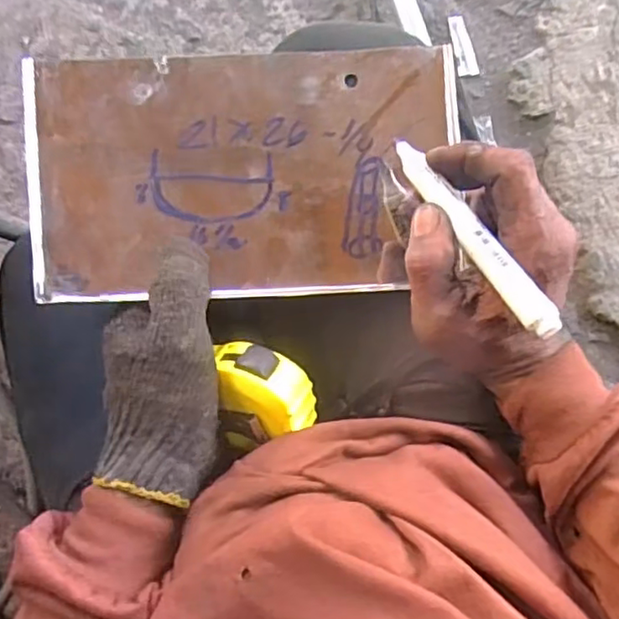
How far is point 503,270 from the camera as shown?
0.29m

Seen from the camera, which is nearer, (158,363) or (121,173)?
(158,363)

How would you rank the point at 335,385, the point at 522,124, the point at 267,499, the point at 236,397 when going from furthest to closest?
the point at 522,124 > the point at 335,385 > the point at 236,397 > the point at 267,499

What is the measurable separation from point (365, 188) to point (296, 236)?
48 millimetres

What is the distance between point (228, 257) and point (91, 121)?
108 millimetres

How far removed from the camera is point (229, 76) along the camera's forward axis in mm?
358

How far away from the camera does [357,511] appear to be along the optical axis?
293 mm

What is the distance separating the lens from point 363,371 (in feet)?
1.20

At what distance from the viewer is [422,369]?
1.181ft

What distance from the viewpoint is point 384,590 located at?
26.2cm

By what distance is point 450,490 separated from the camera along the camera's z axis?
320 mm

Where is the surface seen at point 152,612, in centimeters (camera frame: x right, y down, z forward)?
(-7.2, 13.9, 28.9)

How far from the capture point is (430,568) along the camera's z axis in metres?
0.28

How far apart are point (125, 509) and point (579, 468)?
0.729ft

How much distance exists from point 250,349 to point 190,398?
1.73 inches

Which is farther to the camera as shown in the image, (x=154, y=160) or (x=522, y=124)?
(x=522, y=124)

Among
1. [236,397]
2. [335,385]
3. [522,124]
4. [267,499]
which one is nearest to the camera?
[267,499]

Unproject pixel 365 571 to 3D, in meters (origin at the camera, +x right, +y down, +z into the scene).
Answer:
(0.024, 0.110, 0.266)

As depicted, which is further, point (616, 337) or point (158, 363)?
point (616, 337)

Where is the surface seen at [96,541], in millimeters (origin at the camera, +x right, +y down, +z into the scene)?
(-101, 111, 301)

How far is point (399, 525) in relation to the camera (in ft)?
0.96

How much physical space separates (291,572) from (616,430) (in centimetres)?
16.7

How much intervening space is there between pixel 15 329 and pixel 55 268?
17.1 centimetres
